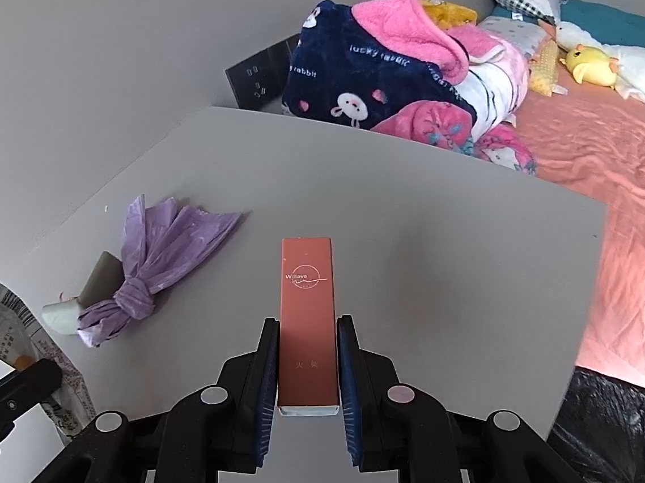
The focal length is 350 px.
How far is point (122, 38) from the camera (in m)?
0.33
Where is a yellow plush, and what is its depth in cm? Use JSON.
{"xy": [445, 13], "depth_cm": 51.0}
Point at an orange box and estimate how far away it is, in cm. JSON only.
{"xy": [309, 392], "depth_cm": 9.9}
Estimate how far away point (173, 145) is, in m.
0.41
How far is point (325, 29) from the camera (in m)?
0.43
